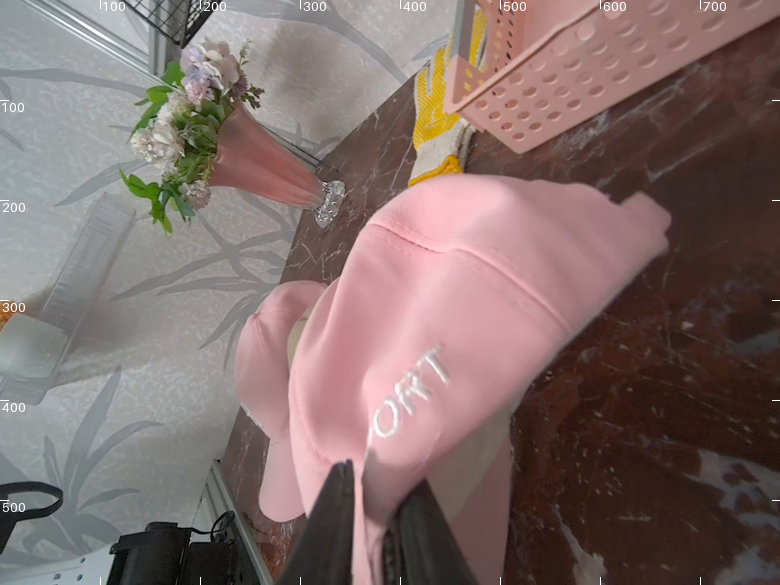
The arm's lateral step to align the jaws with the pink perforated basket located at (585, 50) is thirteen centimetres right.
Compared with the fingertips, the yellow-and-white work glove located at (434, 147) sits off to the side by seven centimetres right.
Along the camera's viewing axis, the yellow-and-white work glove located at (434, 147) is forty-one centimetres out.
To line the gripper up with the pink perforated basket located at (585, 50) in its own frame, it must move eleven centimetres up.
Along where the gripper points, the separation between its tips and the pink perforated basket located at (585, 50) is nineteen centimetres.
